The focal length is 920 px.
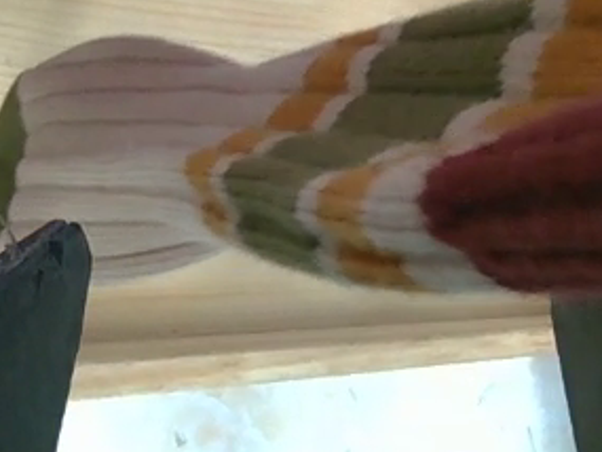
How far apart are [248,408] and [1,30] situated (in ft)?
0.73

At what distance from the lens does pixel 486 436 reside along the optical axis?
576 millimetres

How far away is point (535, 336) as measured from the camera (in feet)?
1.82

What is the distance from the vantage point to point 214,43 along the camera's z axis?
453mm

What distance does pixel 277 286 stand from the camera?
18.85 inches

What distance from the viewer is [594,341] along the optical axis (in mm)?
123

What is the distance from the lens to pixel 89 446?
0.43 m

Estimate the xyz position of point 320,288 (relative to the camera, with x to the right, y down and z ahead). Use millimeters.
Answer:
(10, 32, 492)

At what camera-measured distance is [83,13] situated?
1.352 ft

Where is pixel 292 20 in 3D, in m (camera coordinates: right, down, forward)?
(-0.005, -0.110, 0.478)

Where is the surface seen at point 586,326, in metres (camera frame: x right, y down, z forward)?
(0.039, 0.014, 0.128)

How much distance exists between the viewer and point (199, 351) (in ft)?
1.37

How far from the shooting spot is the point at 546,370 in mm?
608
